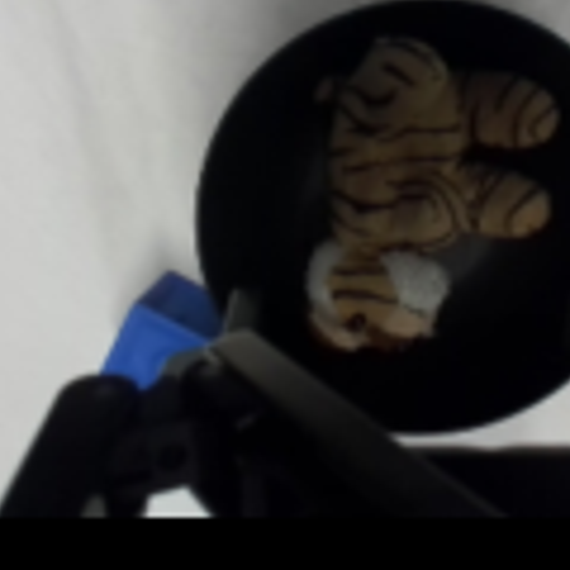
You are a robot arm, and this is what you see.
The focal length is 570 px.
Give the depth of the black bowl at pixel (254,116) relative to the camera. I need it in cm. Answer: 22.7 cm
Which has the larger distance to the camera, the tiger at pixel (410,197) or the spot at pixel (144,21)? Answer: the spot at pixel (144,21)
How far does the camera sit from the spot at pixel (458,425)? I need it in cm. Answer: 24.2 cm
How much further from the lens than the spot at pixel (225,159) is the spot at pixel (154,106)? I need it in cm. Answer: 5.0 cm
How far from the camera would you say the spot at pixel (220,30) is? I need it in cm. Answer: 26.3 cm
What is the distance between the camera and the spot at pixel (225,2)? I need it in cm. Answer: 25.9 cm
Estimate how far the tiger at pixel (410,197) lies from the spot at pixel (225,2) in the physical scene. I need it in cm. Answer: 13.2 cm
Find the real distance, not the image one, between the black bowl at pixel (254,116) and the spot at pixel (220,30). I need it in cm. Answer: 6.7 cm
